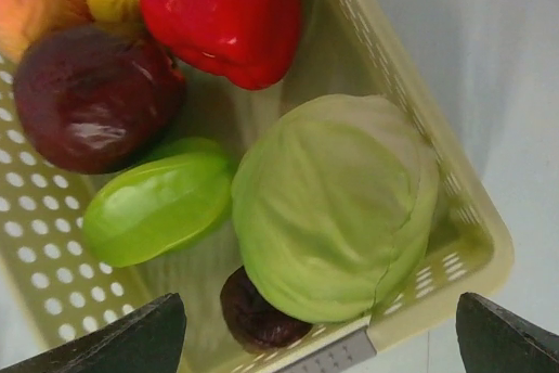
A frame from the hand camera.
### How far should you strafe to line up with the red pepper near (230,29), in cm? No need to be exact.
Just about 4 centimetres to the left.

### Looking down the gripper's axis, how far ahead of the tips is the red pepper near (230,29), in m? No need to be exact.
0.13 metres along the approach axis.

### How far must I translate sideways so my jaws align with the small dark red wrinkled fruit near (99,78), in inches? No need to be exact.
That's 4 inches to the left.

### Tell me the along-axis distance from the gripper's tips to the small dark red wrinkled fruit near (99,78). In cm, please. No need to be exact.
12 centimetres more.

